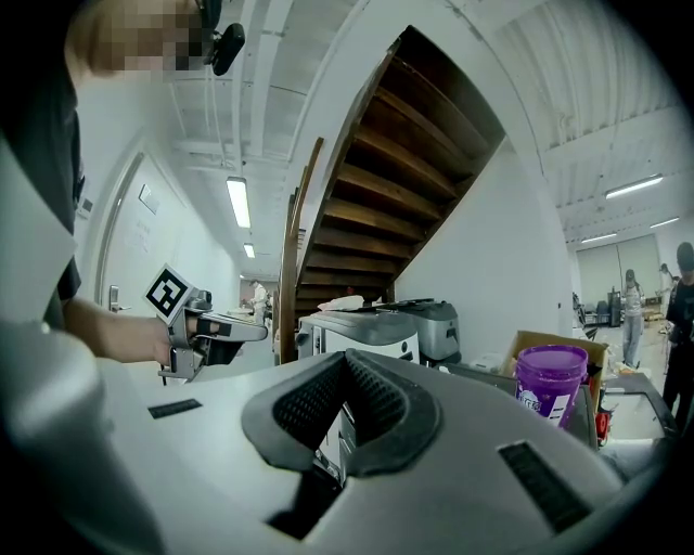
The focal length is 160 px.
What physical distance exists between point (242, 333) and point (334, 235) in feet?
4.133

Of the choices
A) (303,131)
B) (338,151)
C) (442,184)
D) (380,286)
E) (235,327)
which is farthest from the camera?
(380,286)

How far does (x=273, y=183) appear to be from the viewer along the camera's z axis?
5.858ft

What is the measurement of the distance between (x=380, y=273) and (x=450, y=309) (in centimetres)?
99.0

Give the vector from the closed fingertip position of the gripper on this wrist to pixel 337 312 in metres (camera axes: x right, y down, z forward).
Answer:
(-0.046, 0.161, 0.765)

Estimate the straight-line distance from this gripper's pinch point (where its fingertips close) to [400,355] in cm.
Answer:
70.9

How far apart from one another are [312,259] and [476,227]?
1.511 m

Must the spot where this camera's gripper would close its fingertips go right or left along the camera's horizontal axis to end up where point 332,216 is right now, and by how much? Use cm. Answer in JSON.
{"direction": "left", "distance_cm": 10.5}

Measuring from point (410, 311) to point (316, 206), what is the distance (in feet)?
3.453

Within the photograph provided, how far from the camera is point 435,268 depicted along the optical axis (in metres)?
1.560

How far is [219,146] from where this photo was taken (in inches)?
36.74

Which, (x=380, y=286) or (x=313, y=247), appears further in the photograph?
(x=380, y=286)

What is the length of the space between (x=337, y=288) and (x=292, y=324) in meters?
0.697

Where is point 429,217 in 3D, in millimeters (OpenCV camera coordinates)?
(796, -540, 1447)

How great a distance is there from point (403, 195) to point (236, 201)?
1717mm

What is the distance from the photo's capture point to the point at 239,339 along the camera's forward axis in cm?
19.5

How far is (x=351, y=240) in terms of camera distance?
1.470 metres

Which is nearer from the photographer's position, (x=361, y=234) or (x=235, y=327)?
(x=235, y=327)

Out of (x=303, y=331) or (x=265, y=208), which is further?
(x=265, y=208)

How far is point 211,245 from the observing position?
2.236 metres

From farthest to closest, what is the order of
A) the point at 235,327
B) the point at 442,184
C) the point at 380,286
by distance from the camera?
the point at 380,286, the point at 442,184, the point at 235,327

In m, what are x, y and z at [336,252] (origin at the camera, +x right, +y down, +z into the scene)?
(-0.108, -0.209, 1.610)

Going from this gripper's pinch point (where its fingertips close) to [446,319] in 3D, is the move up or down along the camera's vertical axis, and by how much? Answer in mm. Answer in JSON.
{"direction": "down", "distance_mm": 292}

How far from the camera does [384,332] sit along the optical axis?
2.243ft

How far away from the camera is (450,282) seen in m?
1.405

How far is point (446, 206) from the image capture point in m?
1.418

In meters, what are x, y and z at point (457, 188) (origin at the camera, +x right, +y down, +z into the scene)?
(1.039, -0.809, 1.288)
